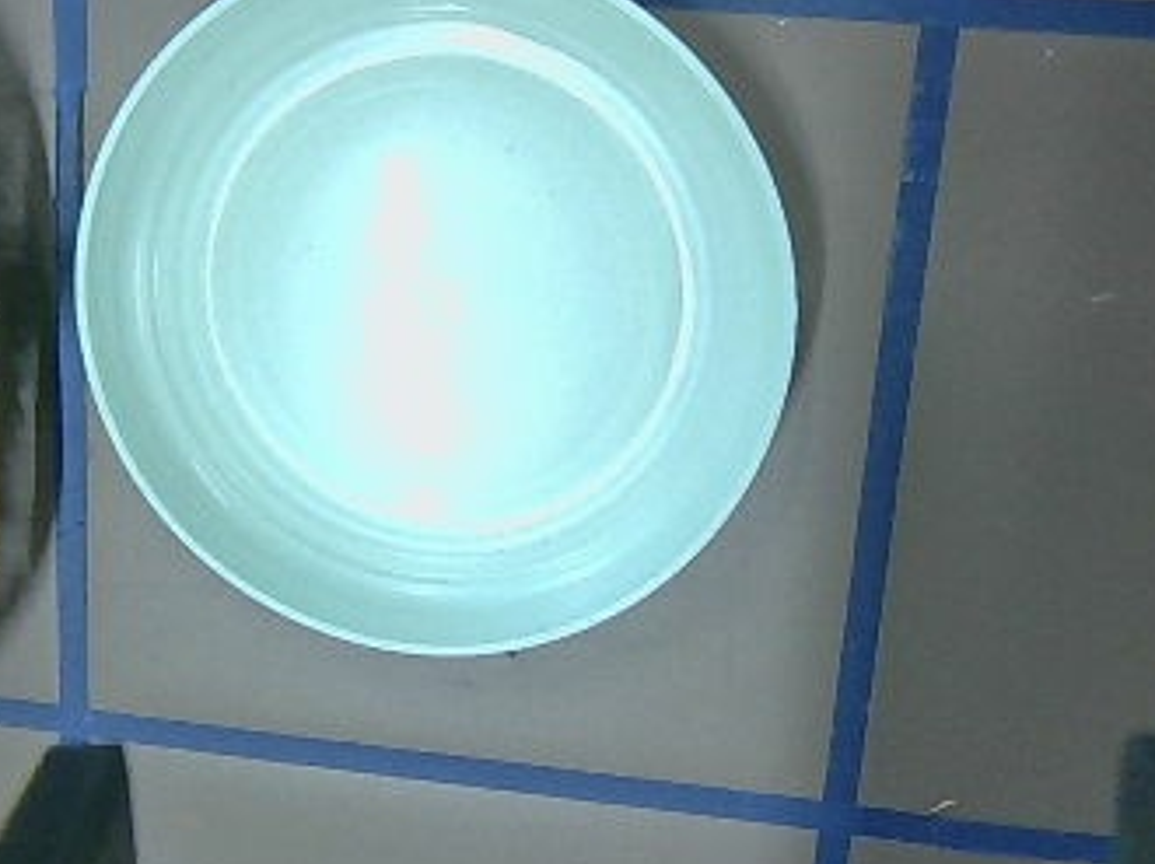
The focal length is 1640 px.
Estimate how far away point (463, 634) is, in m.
0.463
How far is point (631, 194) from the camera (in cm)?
43.8
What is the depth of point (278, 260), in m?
0.458
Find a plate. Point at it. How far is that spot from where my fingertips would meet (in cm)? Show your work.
Where the fingertips would meet: pixel (619, 774), depth ≈ 15.9 cm
Plate: pixel (432, 260), depth ≈ 45.3 cm
Forward = object depth - fingertip depth = 45.3 - 15.9 = 29.4 cm
Right of the fingertips ≈ -3.1 cm
Down from the fingertips ≈ -7.1 cm
Straight-line distance = √(forward² + right² + down²) = √(29.4² + (-3.1)² + (-7.1)²) = 30.4 cm
